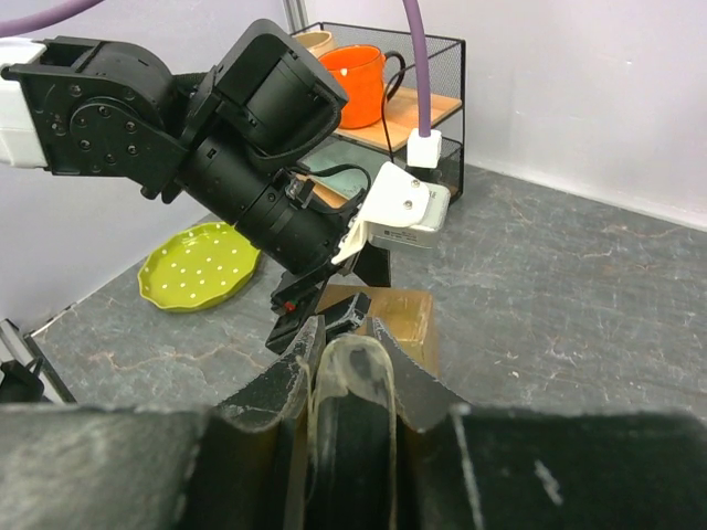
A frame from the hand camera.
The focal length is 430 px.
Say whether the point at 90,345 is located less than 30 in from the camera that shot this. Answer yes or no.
Yes
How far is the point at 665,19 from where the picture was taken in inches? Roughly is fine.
20 in
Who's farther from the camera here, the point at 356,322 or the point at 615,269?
The point at 615,269
